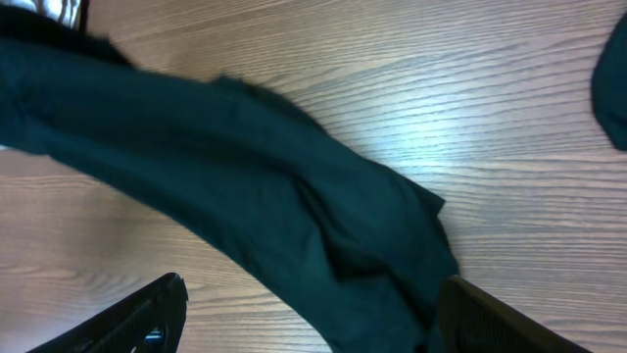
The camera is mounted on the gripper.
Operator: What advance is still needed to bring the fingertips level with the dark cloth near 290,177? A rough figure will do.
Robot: 271 mm
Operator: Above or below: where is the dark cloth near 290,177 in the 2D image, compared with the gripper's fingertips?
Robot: above
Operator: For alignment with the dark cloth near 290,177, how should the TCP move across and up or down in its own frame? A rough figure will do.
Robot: 26 mm left, 89 mm down
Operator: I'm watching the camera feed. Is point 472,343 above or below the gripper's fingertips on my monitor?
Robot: below
